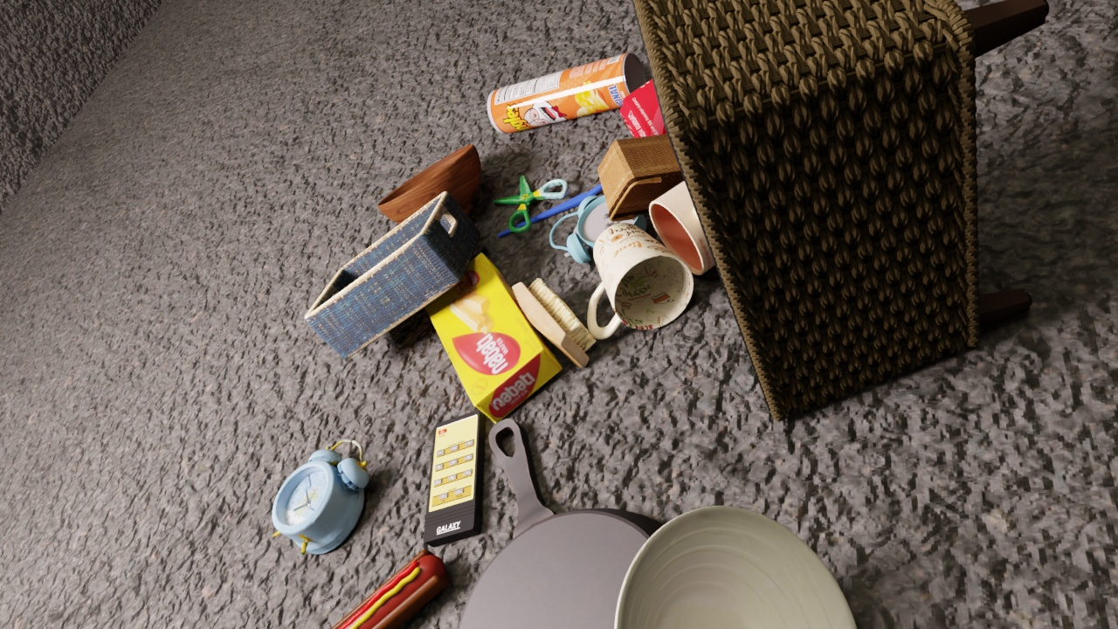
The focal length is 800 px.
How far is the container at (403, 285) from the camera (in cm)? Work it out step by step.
Opposite edges: (317, 335), (471, 219)
Physical size parallel to the image plane ≈ 22.6 cm
Apparent size = √((471 − 317)² + (335 − 219)²) = 193 px
Distance from the camera = focal length × physical size ÷ apparent size = 800 × 22.6 ÷ 193 = 93.7 cm
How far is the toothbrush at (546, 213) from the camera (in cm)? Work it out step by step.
Opposite edges: (499, 237), (601, 187)
Physical size parallel to the image plane ≈ 13.7 cm
Apparent size = √((601 − 499)² + (237 − 187)²) = 114 px
Distance from the camera = focal length × physical size ÷ apparent size = 800 × 13.7 ÷ 114 = 96.1 cm
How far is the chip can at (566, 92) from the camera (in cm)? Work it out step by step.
Opposite edges: (488, 116), (645, 72)
Physical size parallel to the image plane ≈ 21.4 cm
Apparent size = √((645 − 488)² + (116 − 72)²) = 163 px
Distance from the camera = focal length × physical size ÷ apparent size = 800 × 21.4 ÷ 163 = 105.0 cm
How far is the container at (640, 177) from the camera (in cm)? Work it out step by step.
Opposite edges: (602, 188), (678, 162)
Physical size parallel to the image plane ≈ 8.1 cm
Apparent size = √((678 − 602)² + (188 − 162)²) = 80 px
Distance from the camera = focal length × physical size ÷ apparent size = 800 × 8.1 ÷ 80 = 81.0 cm
